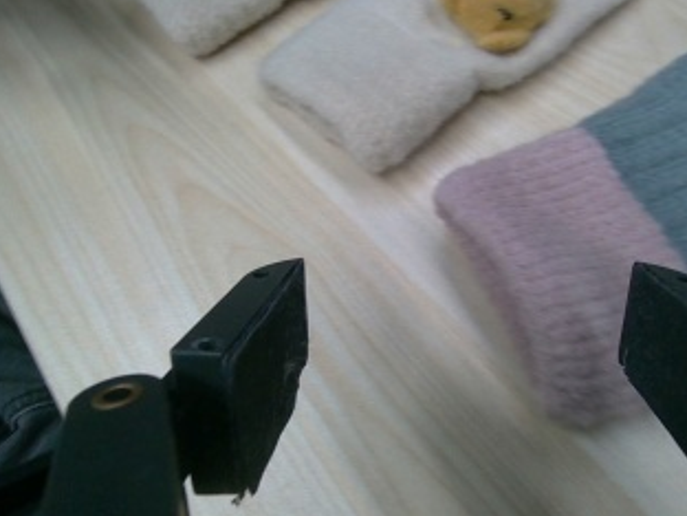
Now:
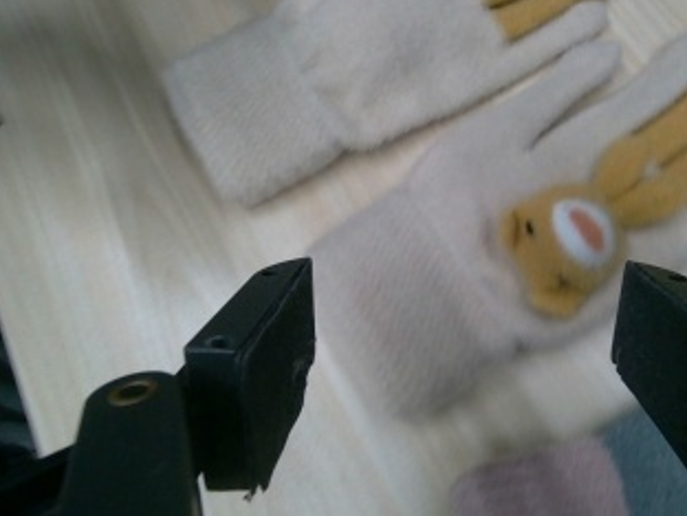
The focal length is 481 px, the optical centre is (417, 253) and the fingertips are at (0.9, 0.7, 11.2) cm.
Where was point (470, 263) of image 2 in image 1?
[418, 32]
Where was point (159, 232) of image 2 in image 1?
[118, 97]
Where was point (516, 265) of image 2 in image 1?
[459, 26]
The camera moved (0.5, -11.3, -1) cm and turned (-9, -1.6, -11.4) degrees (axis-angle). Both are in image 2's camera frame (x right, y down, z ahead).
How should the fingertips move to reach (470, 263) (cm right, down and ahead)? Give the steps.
Same point in image 1: (418, 32)
Lens distortion: small
Without the rotation = (418, 32) rotated by (9, 1.6, 11.4) degrees = (488, -61)
Shift in y = -61 - 263 = -324 px
Pixels from centre = -61 - 253 = -314 px
Depth = (focal length * move down - pixels from centre * move ahead) / shift = (481 * (-11.3) - (-314) * (-1)) / (-324) = (-5435.3 - 314) / (-324) = -5749.3 / (-324) = 17.7 cm
Right of the camera = (x - centre x) * depth / focal length = (470 - 417) * 17.7 / 481 = 2.0 cm
Down from the camera = (y - centre y) * depth / focal length = (263 - 253) * 17.7 / 481 = 0.4 cm
From the fingertips = (right, down, depth) - fingertips = (2.0, 0.4, 17.7) - (0.9, 0.7, 11.2) = (1.1, -0.3, 6.5) cm
Between the fingers? no
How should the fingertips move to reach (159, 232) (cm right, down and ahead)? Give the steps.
Same point in image 1: (118, 97)
Lens distortion: small
Without the rotation = (118, 97) rotated by (9, 1.6, 11.4) degrees = (161, -48)
Shift in y = -48 - 232 = -280 px
Pixels from centre = -48 - 253 = -301 px
Depth = (focal length * move down - pixels from centre * move ahead) / shift = (481 * (-11.3) - (-301) * (-1)) / (-280) = (-5435.3 - 301) / (-280) = -5736.3 / (-280) = 20.5 cm
Right of the camera = (x - centre x) * depth / focal length = (159 - 417) * 20.5 / 481 = -11.0 cm
Down from the camera = (y - centre y) * depth / focal length = (232 - 253) * 20.5 / 481 = -0.9 cm
From the fingertips = (right, down, depth) - fingertips = (-11.0, -0.9, 20.5) - (0.9, 0.7, 11.2) = (-11.9, -1.6, 9.3) cm
Between the fingers? no
